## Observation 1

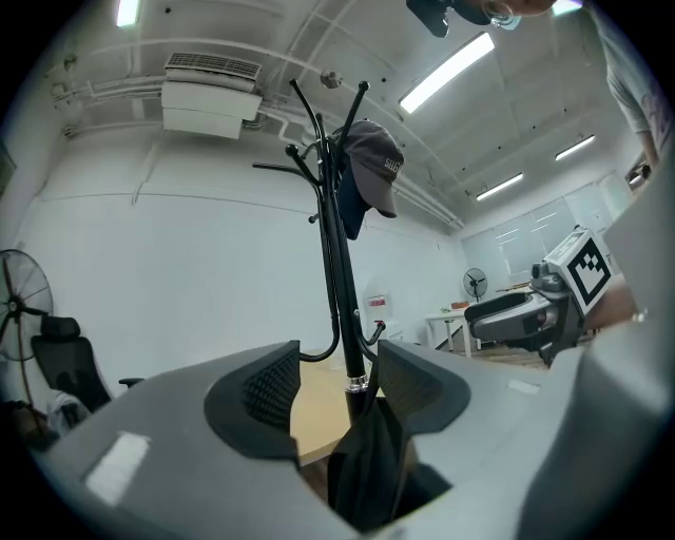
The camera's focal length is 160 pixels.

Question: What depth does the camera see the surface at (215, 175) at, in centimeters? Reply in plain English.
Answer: Roughly 118.4 centimeters.

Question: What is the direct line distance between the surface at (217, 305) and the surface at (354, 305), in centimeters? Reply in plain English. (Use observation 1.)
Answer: approx 119.4 centimeters

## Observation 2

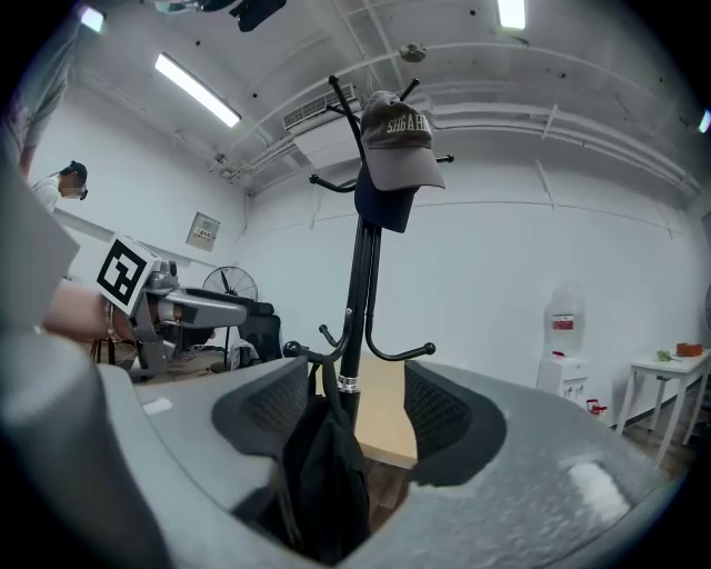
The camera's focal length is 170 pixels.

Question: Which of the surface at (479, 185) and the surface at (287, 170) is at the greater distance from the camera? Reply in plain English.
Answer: The surface at (287, 170) is the more distant one.

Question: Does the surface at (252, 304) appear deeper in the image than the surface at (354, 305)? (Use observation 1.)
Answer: yep

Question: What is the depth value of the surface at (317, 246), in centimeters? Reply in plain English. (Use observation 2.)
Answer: I'd say 185.1 centimeters.

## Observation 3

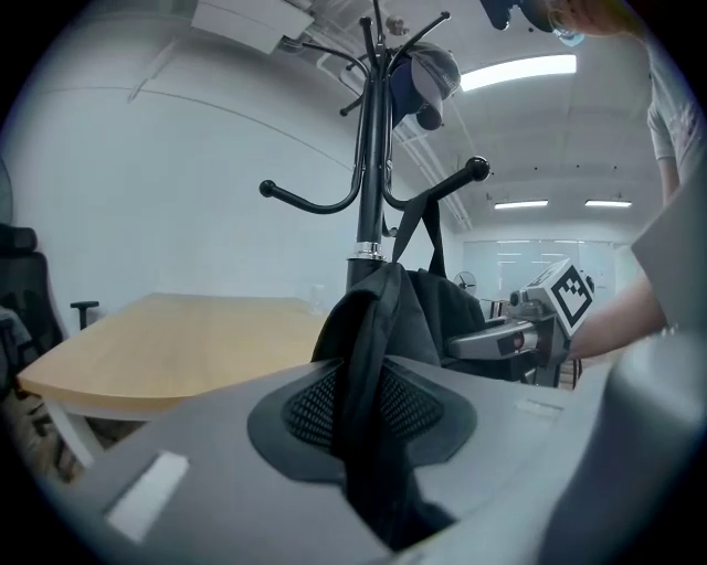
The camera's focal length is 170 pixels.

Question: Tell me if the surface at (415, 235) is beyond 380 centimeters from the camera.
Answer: nope

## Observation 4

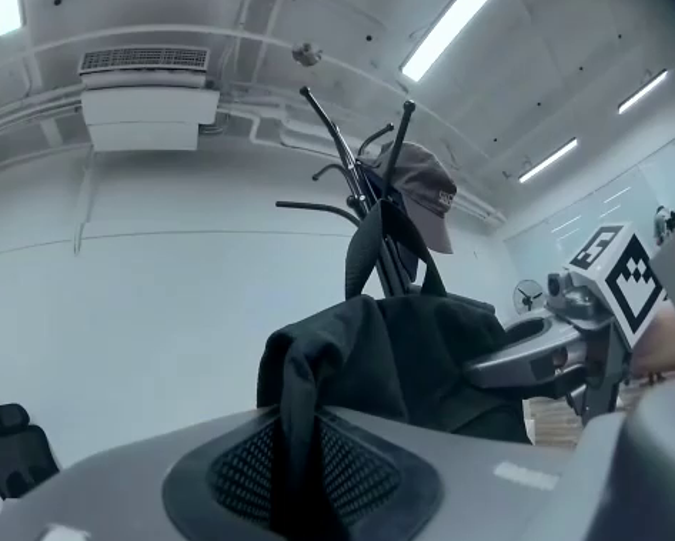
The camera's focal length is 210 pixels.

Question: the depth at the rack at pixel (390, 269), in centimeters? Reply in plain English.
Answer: 40.7 centimeters.

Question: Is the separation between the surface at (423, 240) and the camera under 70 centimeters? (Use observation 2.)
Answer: nope

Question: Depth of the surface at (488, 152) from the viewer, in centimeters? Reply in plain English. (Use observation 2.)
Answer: Looks like 124.5 centimeters.

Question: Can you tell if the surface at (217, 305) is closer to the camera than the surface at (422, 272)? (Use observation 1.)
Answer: yep

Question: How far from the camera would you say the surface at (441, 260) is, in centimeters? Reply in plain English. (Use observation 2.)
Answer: Around 128.0 centimeters.

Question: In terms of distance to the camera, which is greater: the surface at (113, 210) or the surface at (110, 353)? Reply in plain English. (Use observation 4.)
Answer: the surface at (113, 210)

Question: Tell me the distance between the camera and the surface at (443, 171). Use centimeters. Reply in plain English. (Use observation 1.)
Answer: It's about 298.7 centimeters away.

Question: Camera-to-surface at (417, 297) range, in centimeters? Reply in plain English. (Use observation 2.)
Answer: Roughly 130.3 centimeters.

